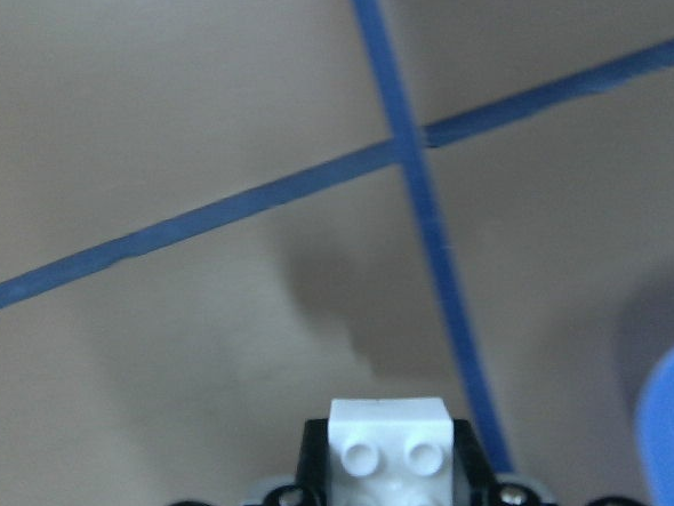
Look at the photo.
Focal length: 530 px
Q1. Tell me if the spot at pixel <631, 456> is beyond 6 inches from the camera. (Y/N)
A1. Y

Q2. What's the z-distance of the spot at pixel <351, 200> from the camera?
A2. Its depth is about 22.5 centimetres.

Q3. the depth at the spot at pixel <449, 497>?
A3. About 14.2 centimetres from the camera.

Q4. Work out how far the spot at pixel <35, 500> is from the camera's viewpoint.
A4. It's about 24.9 centimetres away.

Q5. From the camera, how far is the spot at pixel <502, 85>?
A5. It's 21.7 centimetres away.

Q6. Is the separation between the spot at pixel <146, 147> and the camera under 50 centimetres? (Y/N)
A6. Y

